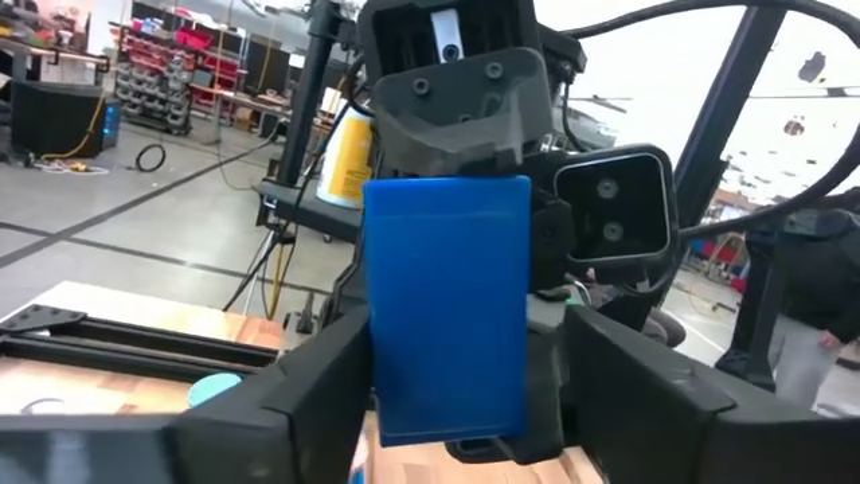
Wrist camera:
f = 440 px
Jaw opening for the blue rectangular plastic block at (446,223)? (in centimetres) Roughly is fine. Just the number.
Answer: 3
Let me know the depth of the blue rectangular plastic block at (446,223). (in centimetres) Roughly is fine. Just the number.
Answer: 9
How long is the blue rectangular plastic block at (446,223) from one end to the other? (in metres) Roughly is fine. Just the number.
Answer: 0.06
